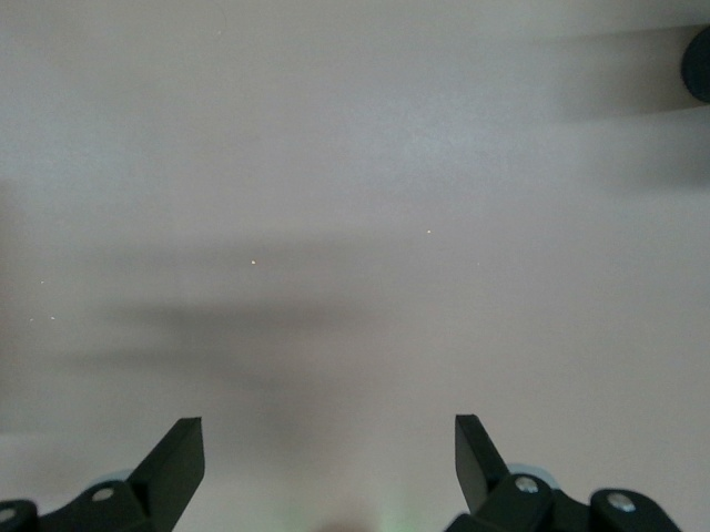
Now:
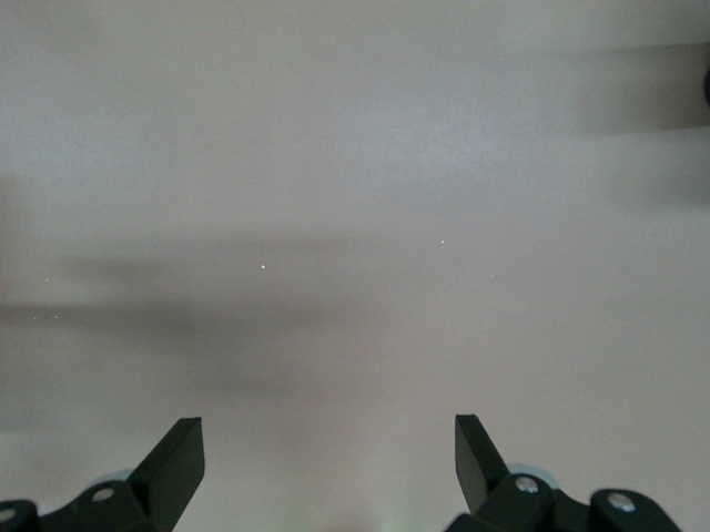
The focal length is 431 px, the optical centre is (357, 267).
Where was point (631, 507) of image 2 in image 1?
on the gripper
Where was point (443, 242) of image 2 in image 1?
[429, 232]
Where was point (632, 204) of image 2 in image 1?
[615, 188]
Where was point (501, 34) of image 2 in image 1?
[479, 25]
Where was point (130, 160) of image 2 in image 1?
[119, 161]
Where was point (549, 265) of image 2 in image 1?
[536, 251]
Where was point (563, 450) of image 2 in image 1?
[556, 435]
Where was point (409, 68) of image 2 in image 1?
[390, 61]
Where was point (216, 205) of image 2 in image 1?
[206, 203]
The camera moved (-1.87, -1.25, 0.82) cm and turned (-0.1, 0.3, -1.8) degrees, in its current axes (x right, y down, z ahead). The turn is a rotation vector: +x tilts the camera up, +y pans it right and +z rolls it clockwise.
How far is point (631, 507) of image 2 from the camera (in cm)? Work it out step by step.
In image 1: it moves with the camera, so can't triangulate
Depth ≈ 9.3 cm
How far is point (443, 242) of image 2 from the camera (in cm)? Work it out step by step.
In image 1: (429, 232)
Lens distortion: small
Without the rotation = (429, 232) rotated by (0.1, -0.3, 1.8) degrees = (428, 234)
Parallax in x = 428 − 443 = -15 px
Pixels from centre = 428 − 357 = 71 px
Depth = (focal length × move right − pixels from centre × move ahead) ÷ parallax = (431 × (-1.87) − 71 × 0.82) ÷ (-15) = (-805.97 − 58.22) ÷ (-15) = -864.19 ÷ (-15) = 57.6 cm
